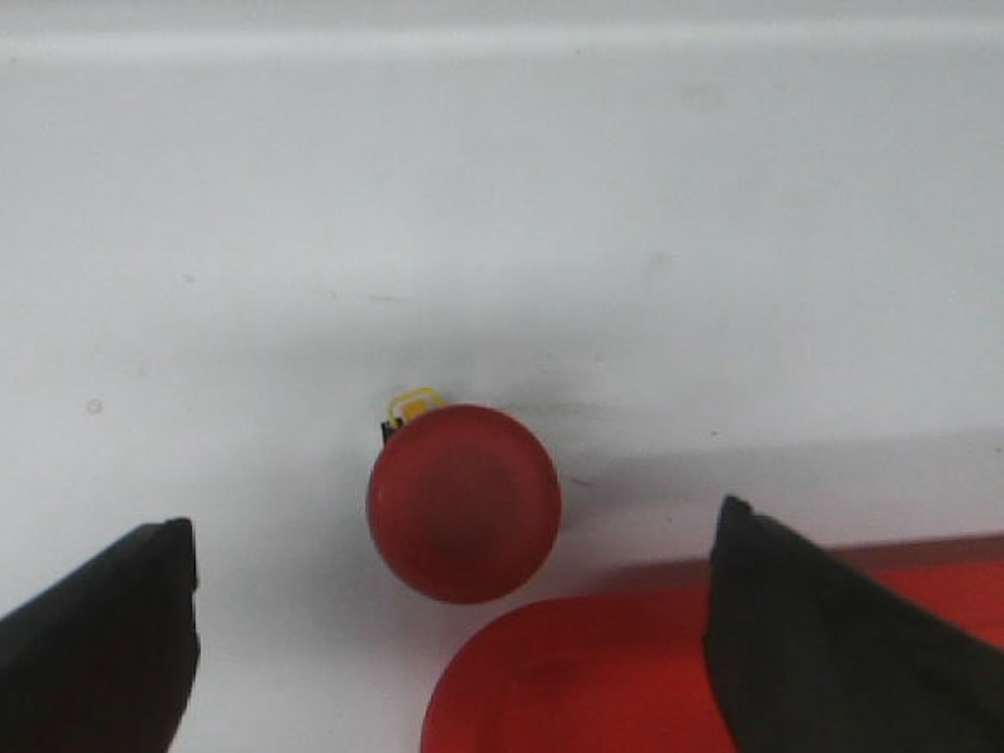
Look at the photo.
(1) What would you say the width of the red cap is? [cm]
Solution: 4.0
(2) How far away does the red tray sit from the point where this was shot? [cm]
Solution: 24.1
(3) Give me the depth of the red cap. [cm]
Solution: 17.1
